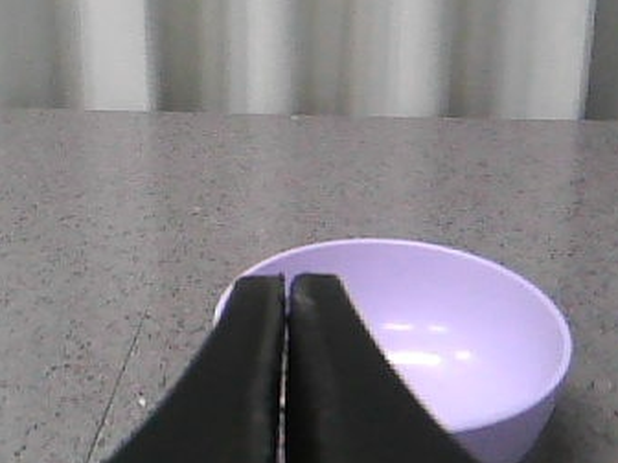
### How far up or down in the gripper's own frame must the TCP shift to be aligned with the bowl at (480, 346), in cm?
down 15.6 cm

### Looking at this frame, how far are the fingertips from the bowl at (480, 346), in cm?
approx. 28.0 cm

